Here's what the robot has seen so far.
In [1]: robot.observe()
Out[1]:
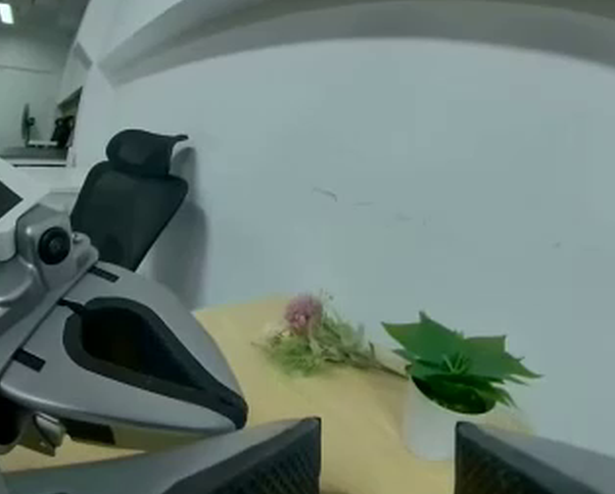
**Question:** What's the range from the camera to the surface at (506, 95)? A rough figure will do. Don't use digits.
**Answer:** Thirty-six centimetres

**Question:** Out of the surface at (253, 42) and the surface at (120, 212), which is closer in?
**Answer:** The surface at (253, 42)

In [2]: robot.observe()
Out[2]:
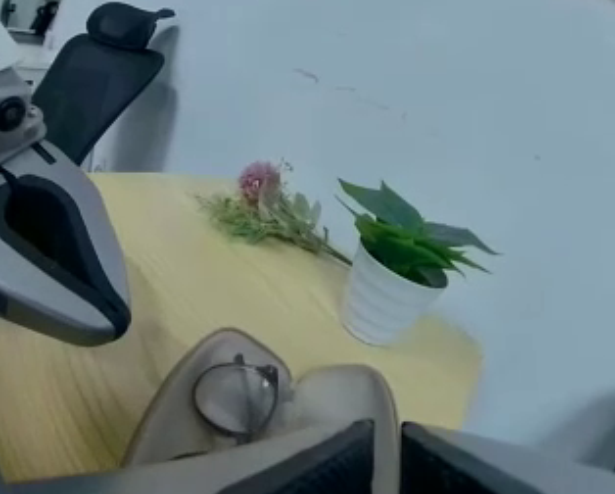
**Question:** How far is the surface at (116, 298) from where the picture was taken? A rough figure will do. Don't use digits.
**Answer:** Fourteen centimetres

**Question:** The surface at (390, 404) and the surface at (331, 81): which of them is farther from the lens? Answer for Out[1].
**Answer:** The surface at (331, 81)

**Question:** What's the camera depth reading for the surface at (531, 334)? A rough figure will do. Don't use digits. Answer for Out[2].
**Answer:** Thirty-five centimetres

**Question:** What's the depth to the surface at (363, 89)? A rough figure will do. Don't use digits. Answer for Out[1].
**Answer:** Fifty-three centimetres

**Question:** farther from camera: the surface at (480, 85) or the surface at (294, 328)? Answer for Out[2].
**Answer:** The surface at (480, 85)

